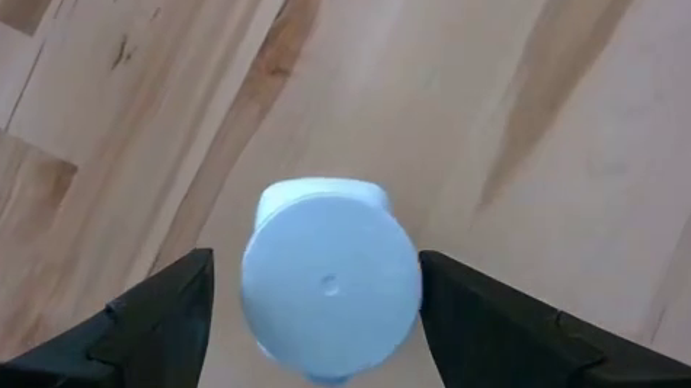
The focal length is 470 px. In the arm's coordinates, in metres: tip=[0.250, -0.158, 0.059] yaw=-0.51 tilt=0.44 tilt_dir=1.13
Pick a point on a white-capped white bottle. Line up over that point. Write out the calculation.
White-capped white bottle: pixel (332, 282)
Spot straight below the gripper: (324, 273)
Offset right in the image ≈ 0.000 m
Offset up in the image ≈ -0.001 m
Image right, in the arm's axes = (cos(yaw), sin(yaw)) = (cos(-0.51), sin(-0.51)) = (0.873, -0.488)
Image up, in the arm's axes = (-sin(yaw), cos(yaw)) = (0.488, 0.873)
Move = offset right * image right + offset up * image up = 0.000 * (0.873, -0.488) + (-0.001) * (0.488, 0.873) = (0.000, -0.001) m
Goal = tip + move = (0.250, -0.158) + (0.000, -0.001) = (0.250, -0.159) m
Distance to move = sqrt(0.000^2 + (-0.001)^2) = 0.001 m
Already lined up (within 0.02 m)? 0.001 < 0.02, so yes
